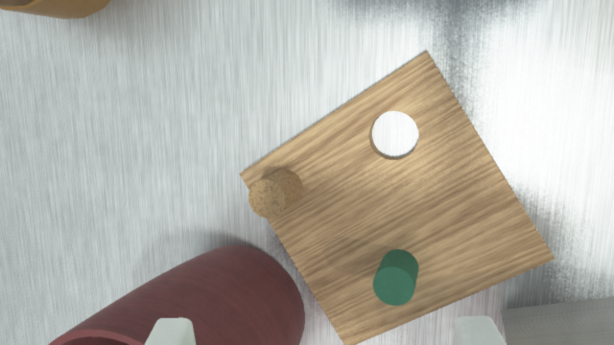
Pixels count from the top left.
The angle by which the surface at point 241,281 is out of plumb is 4 degrees.
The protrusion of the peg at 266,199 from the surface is 0.03 meters.
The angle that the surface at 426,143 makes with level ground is 0 degrees.
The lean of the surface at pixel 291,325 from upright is 5 degrees.
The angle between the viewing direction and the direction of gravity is 21 degrees.
